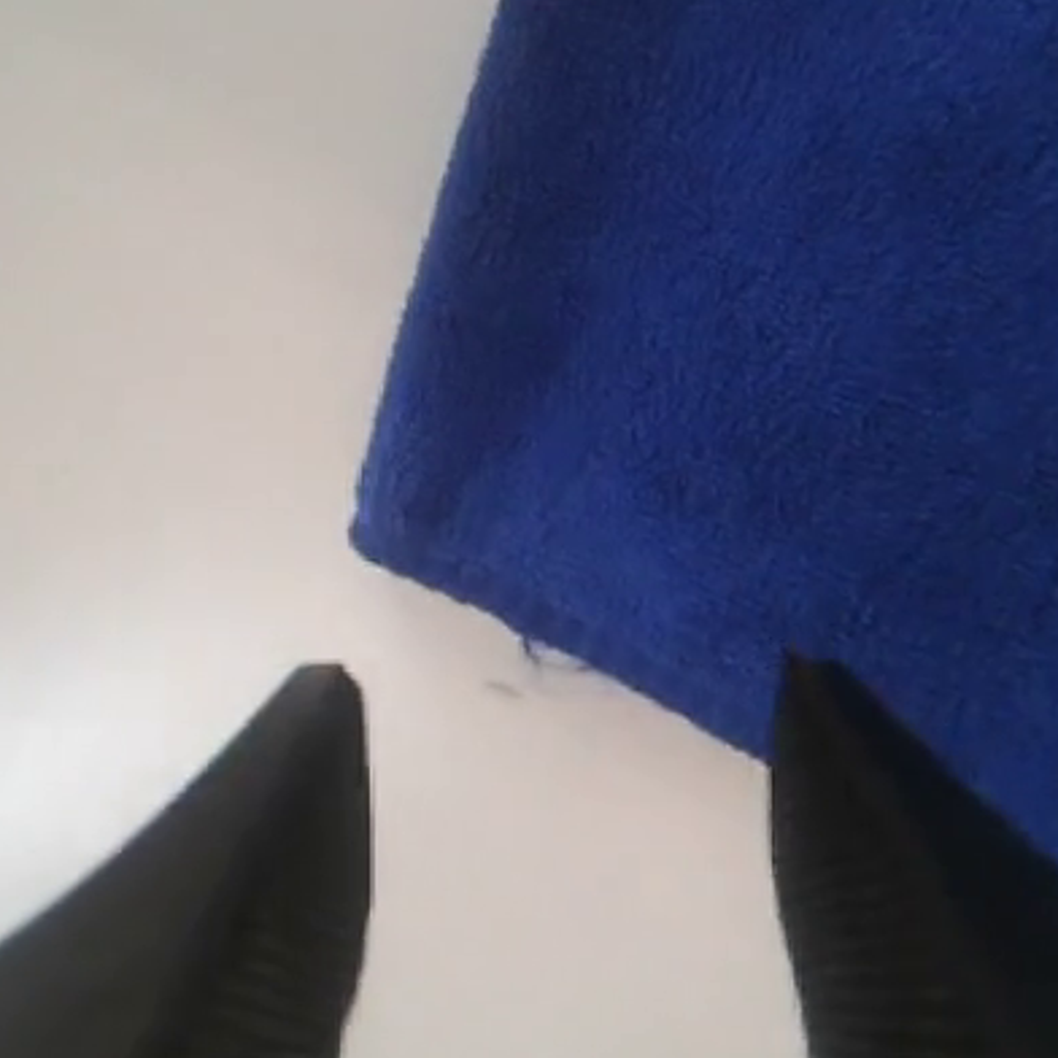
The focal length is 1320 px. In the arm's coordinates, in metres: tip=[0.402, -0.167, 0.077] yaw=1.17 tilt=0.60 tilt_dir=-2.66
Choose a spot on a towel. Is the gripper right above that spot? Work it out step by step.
Towel: at (881, 74)
Spot straight below the gripper: (743, 670)
Error right in the picture ≈ 0.017 m
Error up in the picture ≈ 0.070 m
Picture right, in the arm's axes = (cos(yaw), sin(yaw)) = (cos(1.17), sin(1.17)) = (0.390, 0.921)
Picture up, in the arm's axes = (-sin(yaw), cos(yaw)) = (-0.921, 0.390)
Move = error right * picture right + error up * picture up = 0.017 * (0.390, 0.921) + 0.070 * (-0.921, 0.390) = (-0.058, 0.043) m
New position = tip + move = (0.402, -0.167) + (-0.058, 0.043) = (0.344, -0.124) m
Distance to move = sqrt((-0.058)^2 + 0.043^2) = 0.072 m
Lined up (within 0.02 m)? 0.072 >= 0.02, so no
